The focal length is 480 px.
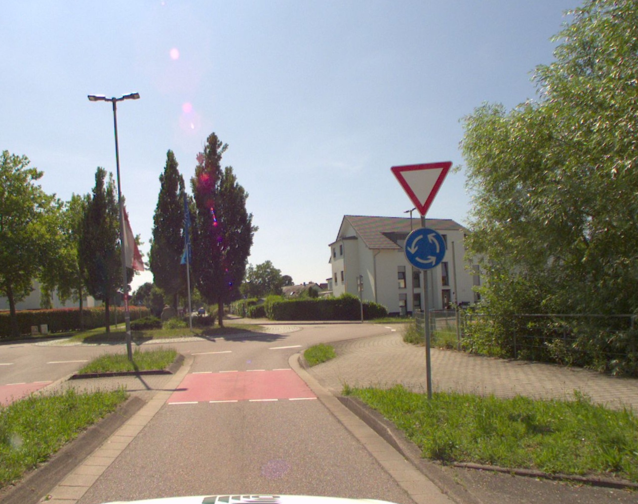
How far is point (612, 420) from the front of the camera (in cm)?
537

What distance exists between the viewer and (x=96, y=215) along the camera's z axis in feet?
89.1

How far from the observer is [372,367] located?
11.6m

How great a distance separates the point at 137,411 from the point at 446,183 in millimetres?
5544

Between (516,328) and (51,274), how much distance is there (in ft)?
110

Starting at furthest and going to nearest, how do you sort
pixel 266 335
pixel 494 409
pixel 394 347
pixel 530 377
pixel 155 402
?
pixel 266 335
pixel 394 347
pixel 530 377
pixel 155 402
pixel 494 409

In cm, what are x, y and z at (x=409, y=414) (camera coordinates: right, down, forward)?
(108, 201, 610)

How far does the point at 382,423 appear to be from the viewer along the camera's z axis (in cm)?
588

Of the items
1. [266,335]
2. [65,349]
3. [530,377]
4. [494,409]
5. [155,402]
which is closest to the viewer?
[494,409]

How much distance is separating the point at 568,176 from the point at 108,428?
8571mm

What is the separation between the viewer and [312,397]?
27.2 feet

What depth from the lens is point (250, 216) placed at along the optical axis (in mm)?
28405

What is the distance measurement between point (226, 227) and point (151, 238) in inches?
358

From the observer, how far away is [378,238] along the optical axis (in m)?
50.6

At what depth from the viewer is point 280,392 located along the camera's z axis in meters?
8.76

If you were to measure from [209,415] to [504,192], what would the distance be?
8316 mm

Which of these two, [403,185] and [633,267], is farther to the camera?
[633,267]

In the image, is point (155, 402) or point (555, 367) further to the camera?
point (555, 367)

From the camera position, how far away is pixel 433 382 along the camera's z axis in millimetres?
9030

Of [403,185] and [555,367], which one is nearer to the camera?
[403,185]

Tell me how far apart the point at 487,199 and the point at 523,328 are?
359 cm

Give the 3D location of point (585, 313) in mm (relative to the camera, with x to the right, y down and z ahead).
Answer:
(4852, 1205, 9975)

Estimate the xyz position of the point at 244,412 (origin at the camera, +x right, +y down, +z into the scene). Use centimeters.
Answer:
(-116, 241, 700)
